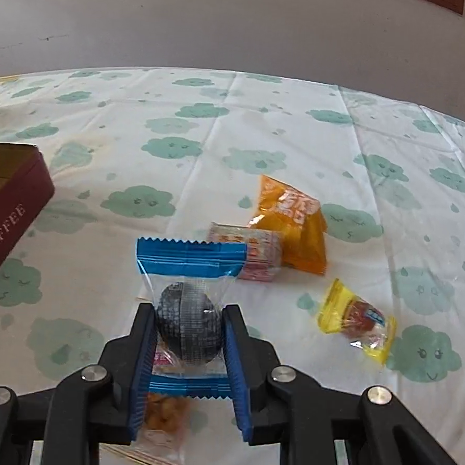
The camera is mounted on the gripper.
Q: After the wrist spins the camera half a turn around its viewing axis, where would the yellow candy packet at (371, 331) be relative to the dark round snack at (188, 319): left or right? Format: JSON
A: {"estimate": "left"}
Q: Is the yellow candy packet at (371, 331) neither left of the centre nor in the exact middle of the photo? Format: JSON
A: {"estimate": "yes"}
